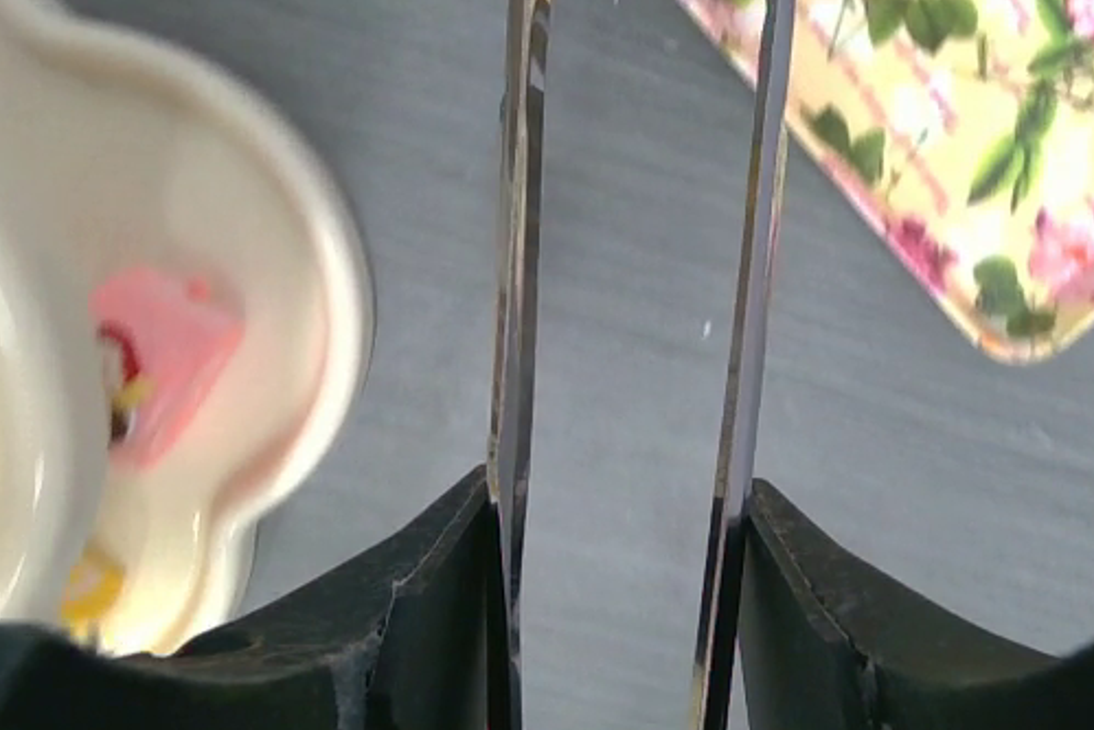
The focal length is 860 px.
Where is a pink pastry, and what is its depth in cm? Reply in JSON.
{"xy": [172, 336], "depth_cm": 23.9}
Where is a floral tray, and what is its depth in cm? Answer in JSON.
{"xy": [1053, 60], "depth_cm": 26.9}
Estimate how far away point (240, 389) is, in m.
0.280
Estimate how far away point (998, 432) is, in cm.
31.1
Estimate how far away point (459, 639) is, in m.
0.107
